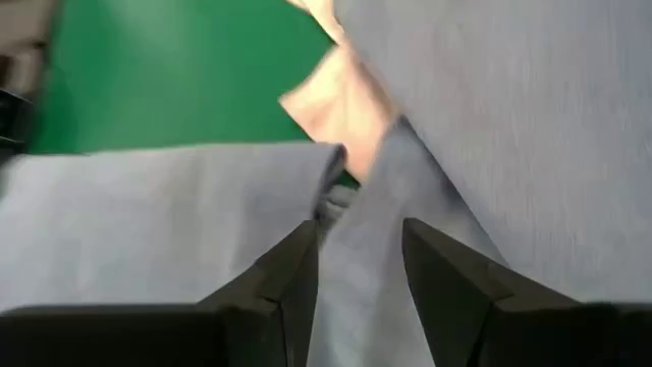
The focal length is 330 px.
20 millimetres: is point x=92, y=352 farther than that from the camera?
Yep
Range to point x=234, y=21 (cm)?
29.7 centimetres
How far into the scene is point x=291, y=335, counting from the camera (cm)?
6.7 centimetres
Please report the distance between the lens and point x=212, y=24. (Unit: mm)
302 millimetres
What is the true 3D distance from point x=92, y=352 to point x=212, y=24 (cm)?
32.3 centimetres
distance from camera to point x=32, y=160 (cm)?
28.4 centimetres
